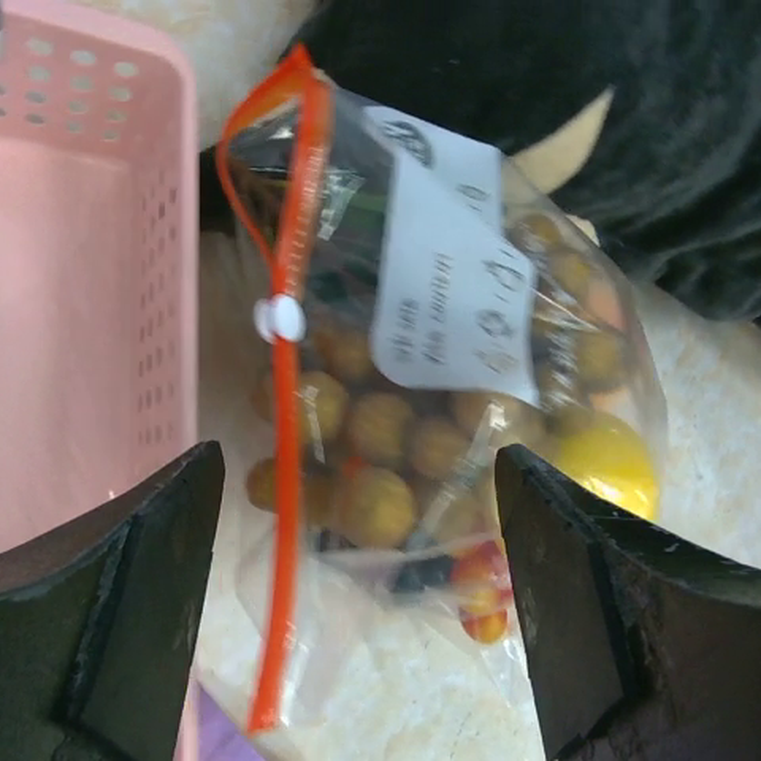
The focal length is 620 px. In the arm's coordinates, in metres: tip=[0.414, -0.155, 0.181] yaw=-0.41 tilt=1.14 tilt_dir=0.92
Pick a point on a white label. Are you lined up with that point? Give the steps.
White label: pixel (455, 292)
Going straight down, the gripper lands at: (280, 474)
Error right in the image: about 0.052 m
Error up in the image: about 0.061 m
Image right, in the arm's axes = (cos(yaw), sin(yaw)) = (cos(-0.41), sin(-0.41)) = (0.917, -0.399)
Image up, in the arm's axes = (-sin(yaw), cos(yaw)) = (0.399, 0.917)
Move = error right * image right + error up * image up = 0.052 * (0.917, -0.399) + 0.061 * (0.399, 0.917) = (0.072, 0.035) m
New position = tip + move = (0.414, -0.155) + (0.072, 0.035) = (0.486, -0.120) m
Length of the move = sqrt(0.072^2 + 0.035^2) = 0.080 m
Lined up (within 0.02 m)? 0.080 >= 0.02, so no
